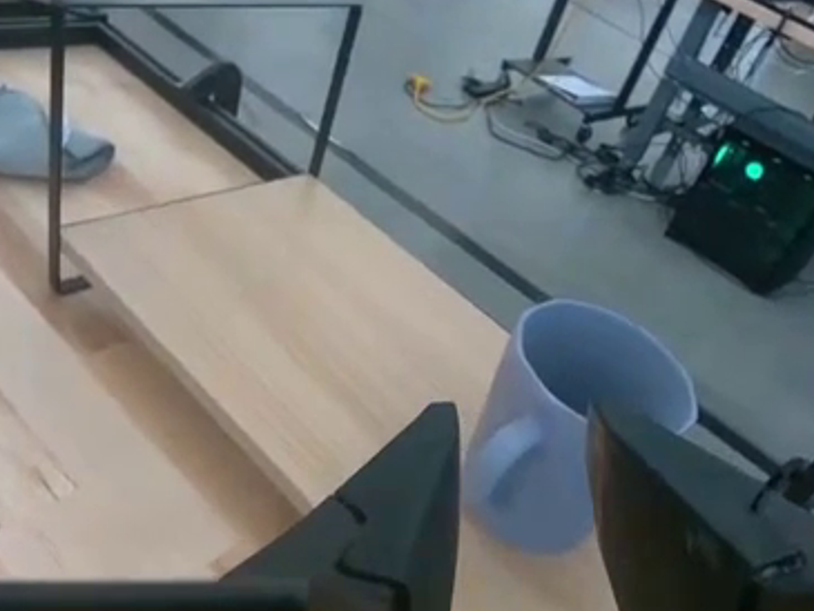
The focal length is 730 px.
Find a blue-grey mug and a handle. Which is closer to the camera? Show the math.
Blue-grey mug: at (580, 357), depth ≈ 36.1 cm
Handle: at (507, 447), depth ≈ 29.1 cm
Compare the depths: 29.1 < 36.1
Closer: handle
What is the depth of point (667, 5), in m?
3.203
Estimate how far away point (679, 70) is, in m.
2.845
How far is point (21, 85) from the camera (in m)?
0.612
